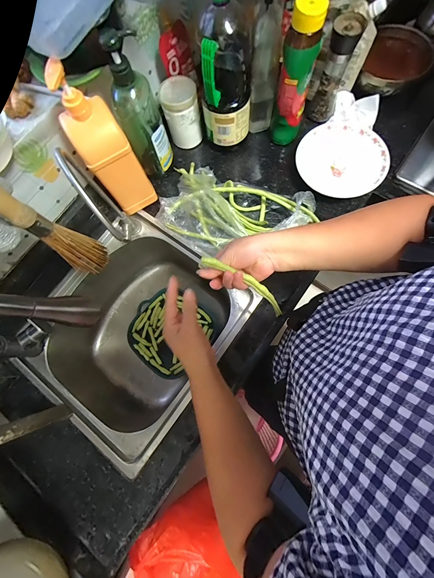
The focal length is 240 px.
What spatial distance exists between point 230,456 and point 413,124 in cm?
83.8

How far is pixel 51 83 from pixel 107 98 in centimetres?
16.6

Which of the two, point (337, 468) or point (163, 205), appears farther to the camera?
point (163, 205)

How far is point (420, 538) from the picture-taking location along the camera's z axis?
127 millimetres

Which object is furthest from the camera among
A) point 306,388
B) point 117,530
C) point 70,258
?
point 117,530

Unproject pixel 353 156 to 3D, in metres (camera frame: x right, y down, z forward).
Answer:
(0.322, -0.313, 0.574)

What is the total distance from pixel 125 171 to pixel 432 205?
50.2 centimetres

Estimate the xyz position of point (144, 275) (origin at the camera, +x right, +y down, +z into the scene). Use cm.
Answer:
(-23.6, -4.5, 78.5)

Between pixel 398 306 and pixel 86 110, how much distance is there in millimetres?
525

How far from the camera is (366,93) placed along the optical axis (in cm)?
60.2

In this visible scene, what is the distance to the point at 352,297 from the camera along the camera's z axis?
335 mm

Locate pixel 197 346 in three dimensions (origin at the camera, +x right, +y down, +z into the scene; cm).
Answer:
(-2.7, 8.1, 34.6)

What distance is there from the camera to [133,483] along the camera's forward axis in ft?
1.539

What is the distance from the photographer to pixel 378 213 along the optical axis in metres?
0.304

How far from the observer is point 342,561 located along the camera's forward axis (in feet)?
0.494

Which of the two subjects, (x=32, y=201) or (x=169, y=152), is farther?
(x=169, y=152)

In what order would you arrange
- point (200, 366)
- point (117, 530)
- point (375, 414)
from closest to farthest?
point (375, 414) → point (200, 366) → point (117, 530)

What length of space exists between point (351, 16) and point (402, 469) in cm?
72.2

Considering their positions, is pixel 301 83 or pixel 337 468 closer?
pixel 337 468

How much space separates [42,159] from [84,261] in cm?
22.7

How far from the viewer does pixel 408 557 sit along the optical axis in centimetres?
12.6

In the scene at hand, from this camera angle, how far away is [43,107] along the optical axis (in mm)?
426

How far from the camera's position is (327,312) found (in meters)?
0.325
